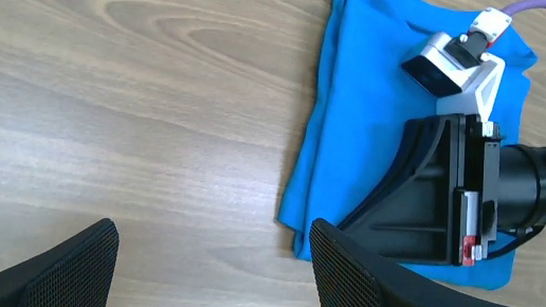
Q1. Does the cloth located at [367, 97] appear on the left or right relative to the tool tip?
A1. right

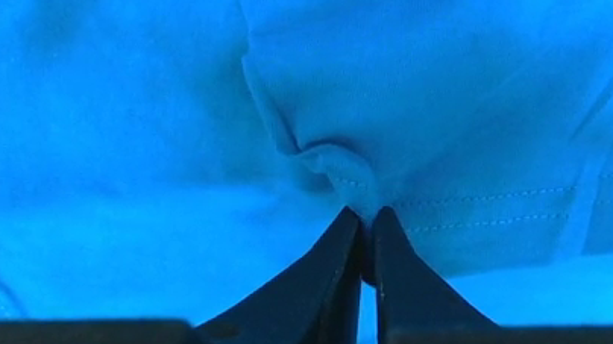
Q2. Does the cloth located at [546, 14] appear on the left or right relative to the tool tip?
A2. right

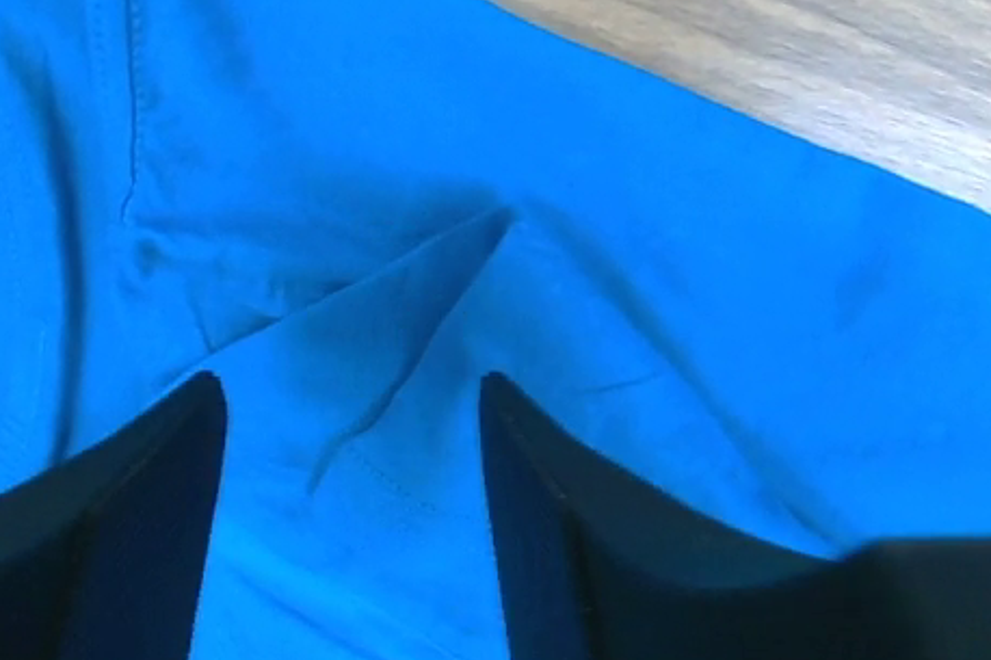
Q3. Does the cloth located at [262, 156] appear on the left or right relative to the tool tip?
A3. left

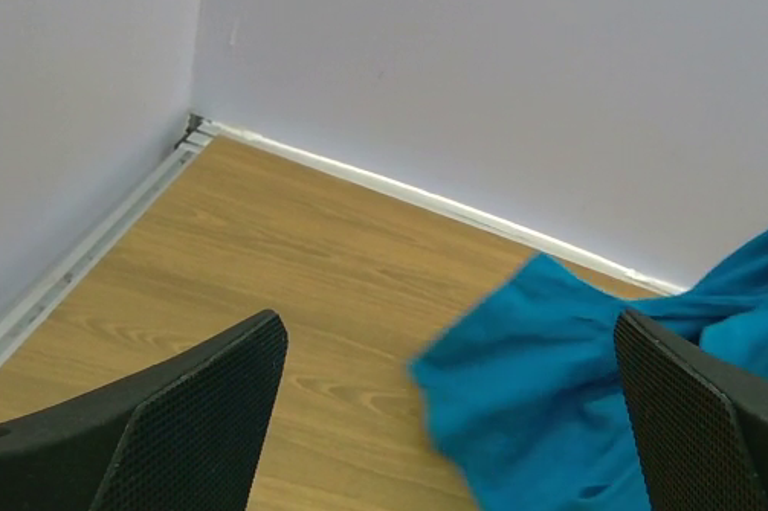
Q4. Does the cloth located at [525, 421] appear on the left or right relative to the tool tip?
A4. right

